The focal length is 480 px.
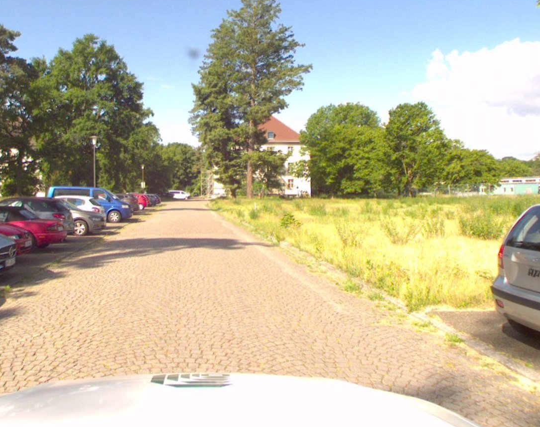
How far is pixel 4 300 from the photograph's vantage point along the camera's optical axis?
22.0ft

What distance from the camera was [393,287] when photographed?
309 inches

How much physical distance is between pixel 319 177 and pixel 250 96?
62.7 ft

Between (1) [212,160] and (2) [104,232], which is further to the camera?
(1) [212,160]

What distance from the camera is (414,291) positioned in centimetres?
722

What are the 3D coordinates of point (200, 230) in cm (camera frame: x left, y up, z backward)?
(296, -65, -1928)

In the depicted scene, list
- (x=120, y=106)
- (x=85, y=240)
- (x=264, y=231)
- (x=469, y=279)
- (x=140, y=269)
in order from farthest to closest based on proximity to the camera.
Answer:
(x=120, y=106)
(x=264, y=231)
(x=85, y=240)
(x=140, y=269)
(x=469, y=279)

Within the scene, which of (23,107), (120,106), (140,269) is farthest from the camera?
(120,106)

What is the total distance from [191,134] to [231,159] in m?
8.05

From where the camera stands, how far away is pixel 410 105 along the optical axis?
60296 millimetres

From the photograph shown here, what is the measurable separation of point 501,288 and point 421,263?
3.70 m

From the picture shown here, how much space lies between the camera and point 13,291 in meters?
7.54

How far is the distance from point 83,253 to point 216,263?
420cm

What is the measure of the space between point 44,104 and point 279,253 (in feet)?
223

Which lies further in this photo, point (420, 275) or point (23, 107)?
point (23, 107)

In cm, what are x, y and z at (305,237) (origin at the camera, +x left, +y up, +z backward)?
(-87, -69, -1462)

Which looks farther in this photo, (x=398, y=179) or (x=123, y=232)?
(x=398, y=179)

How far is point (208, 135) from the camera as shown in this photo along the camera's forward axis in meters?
66.3

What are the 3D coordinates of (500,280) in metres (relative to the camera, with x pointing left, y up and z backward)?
(-2.21, -0.65, -5.38)

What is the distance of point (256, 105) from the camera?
66236mm

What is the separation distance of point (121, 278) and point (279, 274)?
9.60 feet

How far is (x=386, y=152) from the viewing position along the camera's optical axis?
204ft

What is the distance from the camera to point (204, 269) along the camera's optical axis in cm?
948
